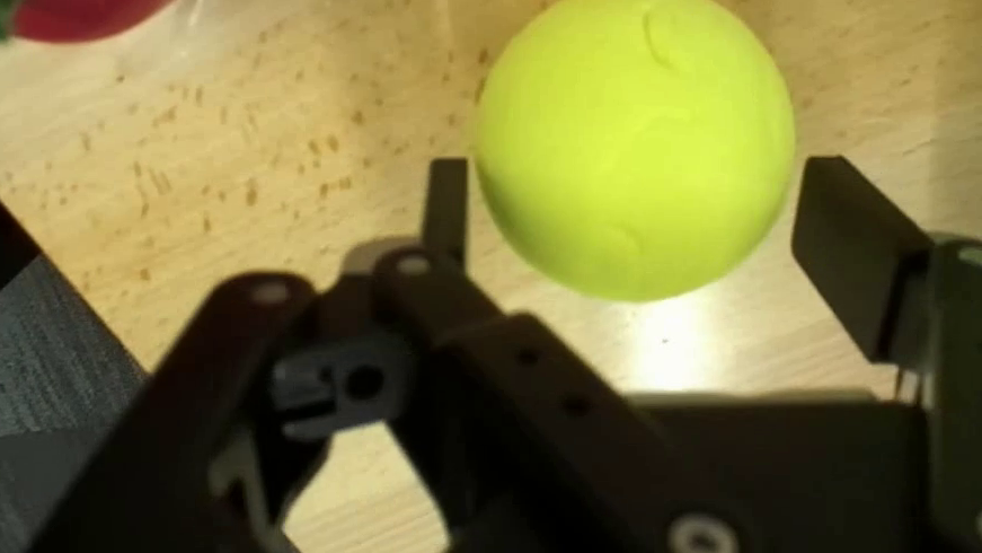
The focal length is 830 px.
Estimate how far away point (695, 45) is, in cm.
14.2
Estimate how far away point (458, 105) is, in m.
0.190
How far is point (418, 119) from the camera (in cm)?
19.1
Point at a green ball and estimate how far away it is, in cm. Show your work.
Position in the image: (634, 111)
Opposite edges: (476, 143), (794, 143)
Apparent size = 794 - 476 = 318 px
Real size ~ 5.7 cm
Distance from the camera = focal length * real size / apparent size = 830 * 5.7 / 318 = 14.9 cm
